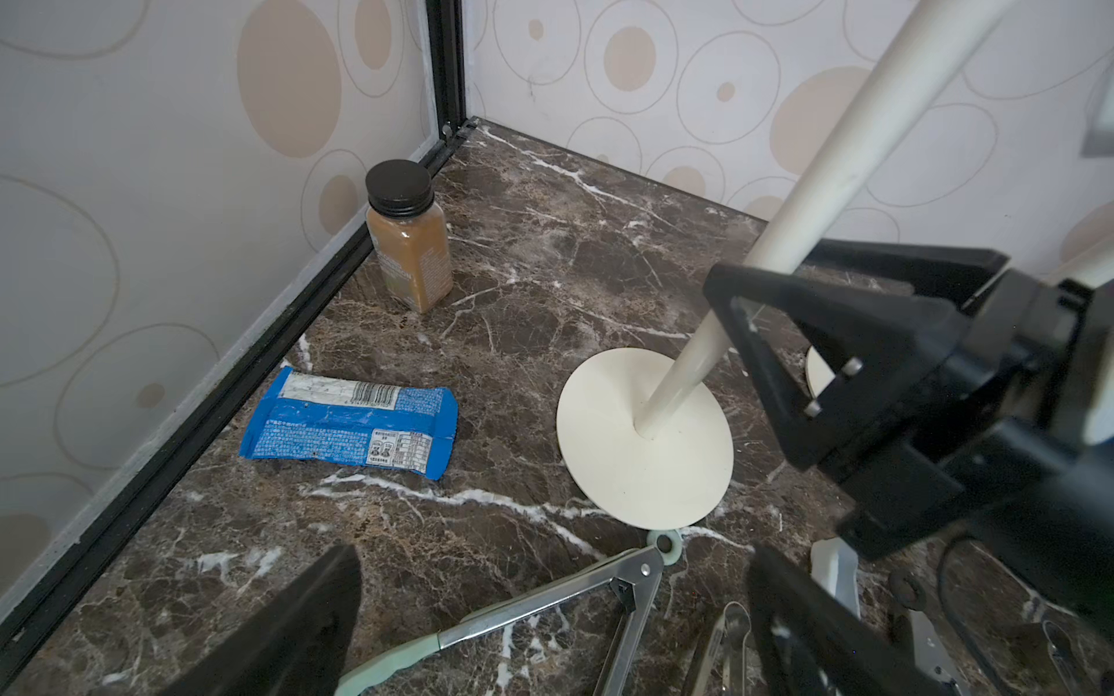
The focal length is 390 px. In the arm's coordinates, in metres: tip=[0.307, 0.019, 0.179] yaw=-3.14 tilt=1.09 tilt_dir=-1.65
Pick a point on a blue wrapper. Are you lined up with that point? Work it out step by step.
Blue wrapper: at (342, 421)
Where the gripper would land, going straight down: (510, 608)
Gap right in the picture ≈ -0.120 m
Gap up in the picture ≈ 0.100 m
Picture right, in the arm's axes = (cos(yaw), sin(yaw)) = (cos(-3.14), sin(-3.14)) = (-1.000, -0.002)
Picture up, in the arm's axes = (-sin(yaw), cos(yaw)) = (0.002, -1.000)
Move = gap right * picture right + gap up * picture up = -0.120 * (-1.000, -0.002) + 0.100 * (0.002, -1.000) = (0.120, -0.100) m
Goal = tip + move = (0.307, 0.019) + (0.120, -0.100) = (0.427, -0.081) m
Distance to move = sqrt(0.120^2 + (-0.100)^2) = 0.156 m
Lined up (within 0.02 m)? 0.156 >= 0.02, so no
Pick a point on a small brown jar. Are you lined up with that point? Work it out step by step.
Small brown jar: at (404, 213)
Where the gripper would land, going straight down: (510, 608)
Gap right in the picture ≈ -0.089 m
Gap up in the picture ≈ 0.203 m
Picture right, in the arm's axes = (cos(yaw), sin(yaw)) = (cos(-3.14), sin(-3.14)) = (-1.000, -0.002)
Picture up, in the arm's axes = (-sin(yaw), cos(yaw)) = (0.002, -1.000)
Move = gap right * picture right + gap up * picture up = -0.089 * (-1.000, -0.002) + 0.203 * (0.002, -1.000) = (0.089, -0.203) m
Goal = tip + move = (0.307, 0.019) + (0.089, -0.203) = (0.396, -0.184) m
Distance to move = sqrt(0.089^2 + (-0.203)^2) = 0.222 m
Lined up (within 0.02 m)? 0.222 >= 0.02, so no
